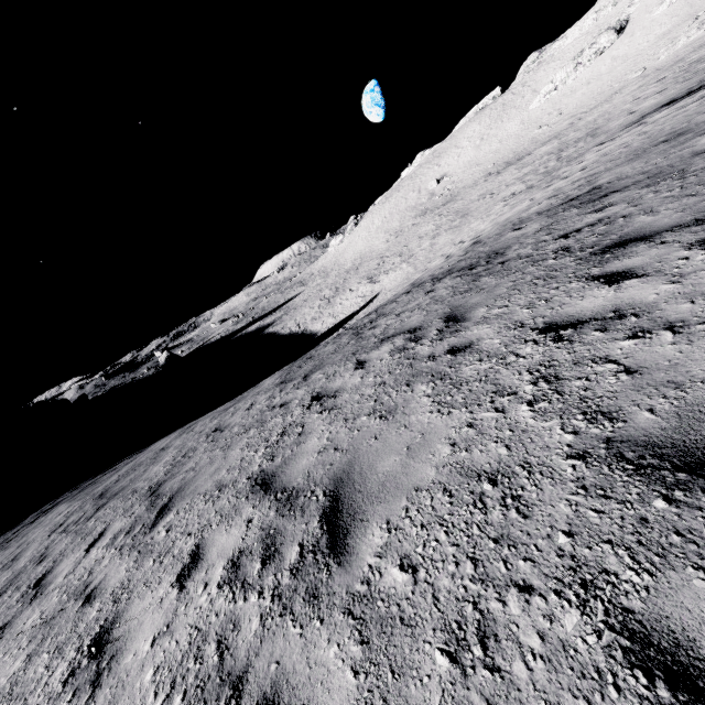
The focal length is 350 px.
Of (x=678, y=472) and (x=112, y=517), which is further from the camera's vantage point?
(x=112, y=517)

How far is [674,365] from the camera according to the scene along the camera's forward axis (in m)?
2.55

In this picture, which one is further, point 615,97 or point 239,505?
point 615,97

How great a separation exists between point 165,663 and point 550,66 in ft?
270

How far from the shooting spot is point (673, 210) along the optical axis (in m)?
4.95

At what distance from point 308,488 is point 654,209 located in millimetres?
6465

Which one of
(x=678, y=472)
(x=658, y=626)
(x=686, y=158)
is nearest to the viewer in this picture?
(x=658, y=626)

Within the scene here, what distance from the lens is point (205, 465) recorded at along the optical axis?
22.3ft

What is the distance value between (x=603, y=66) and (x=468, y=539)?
6623 cm

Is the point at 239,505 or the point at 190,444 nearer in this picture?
the point at 239,505

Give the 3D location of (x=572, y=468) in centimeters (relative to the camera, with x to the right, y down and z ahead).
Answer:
(143, 76, 229)

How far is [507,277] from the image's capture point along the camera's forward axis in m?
6.65

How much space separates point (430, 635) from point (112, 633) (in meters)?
3.53

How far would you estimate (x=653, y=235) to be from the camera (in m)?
4.58

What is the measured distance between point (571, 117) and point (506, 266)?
51317 mm

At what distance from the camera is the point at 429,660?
1802mm

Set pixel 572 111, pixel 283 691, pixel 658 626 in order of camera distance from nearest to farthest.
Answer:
pixel 658 626, pixel 283 691, pixel 572 111

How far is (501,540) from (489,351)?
259cm

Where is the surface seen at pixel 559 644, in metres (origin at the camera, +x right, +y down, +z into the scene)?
(0.92, 1.31, 1.57)

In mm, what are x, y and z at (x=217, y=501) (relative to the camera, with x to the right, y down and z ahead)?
(-1856, 2053, 4848)

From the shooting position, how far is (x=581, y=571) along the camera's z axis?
1.77 m

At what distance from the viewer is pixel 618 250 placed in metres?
4.77

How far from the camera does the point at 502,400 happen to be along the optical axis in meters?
3.34
